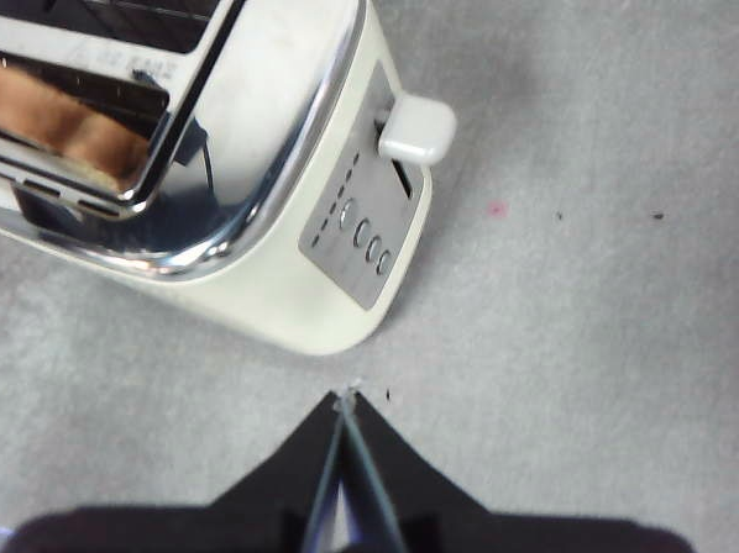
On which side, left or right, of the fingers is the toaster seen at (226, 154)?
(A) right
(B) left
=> B
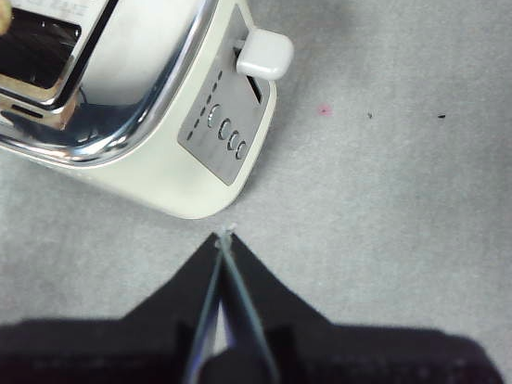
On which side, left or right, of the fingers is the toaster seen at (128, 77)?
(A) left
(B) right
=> A
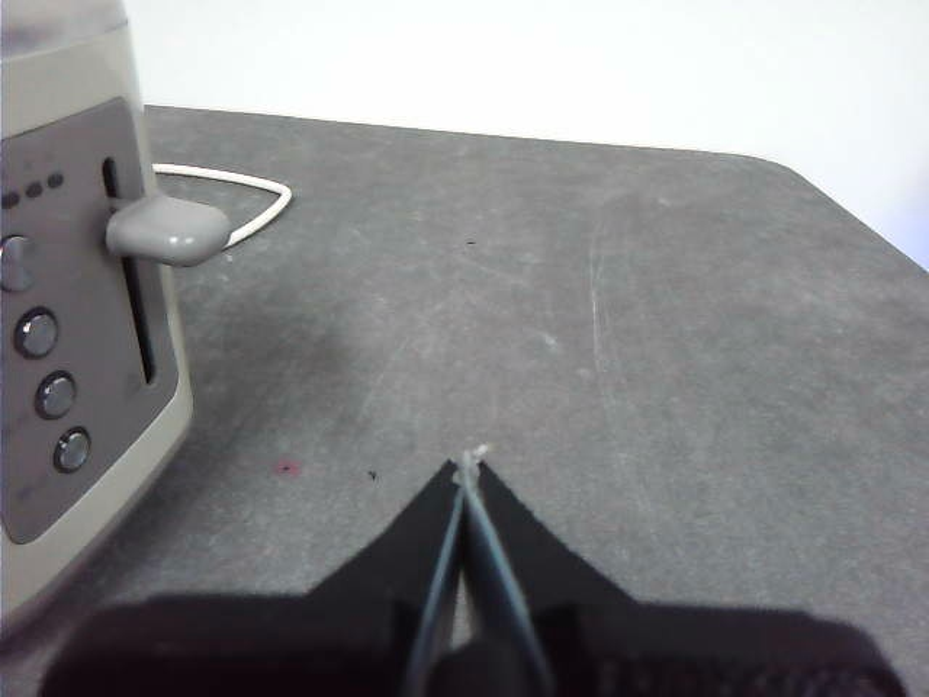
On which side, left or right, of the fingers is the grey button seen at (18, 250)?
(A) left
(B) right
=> A
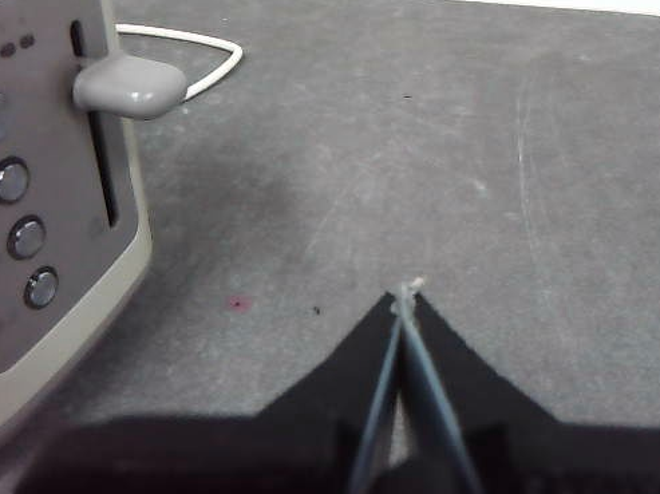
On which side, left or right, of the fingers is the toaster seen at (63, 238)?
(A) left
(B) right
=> A
